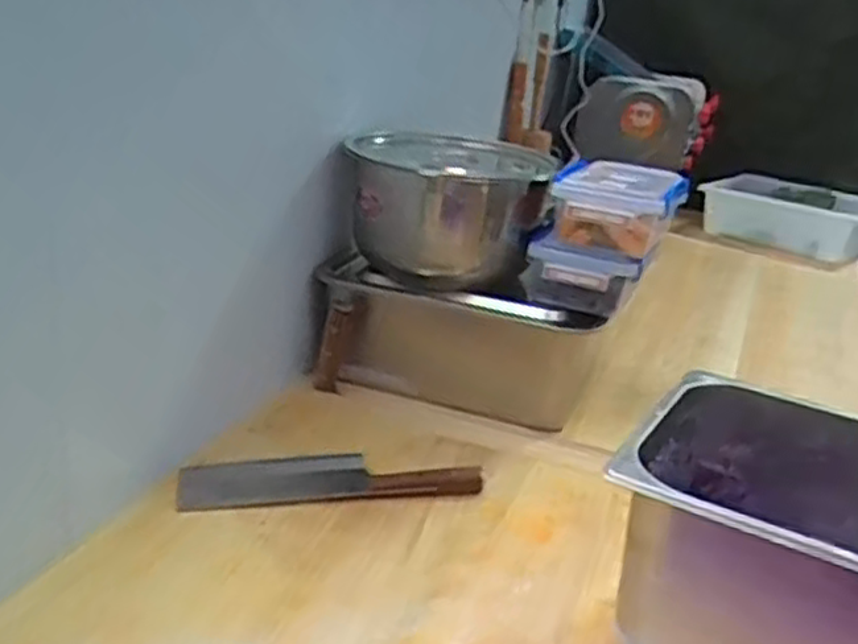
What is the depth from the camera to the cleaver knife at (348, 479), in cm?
98.4
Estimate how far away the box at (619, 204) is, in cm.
113.9
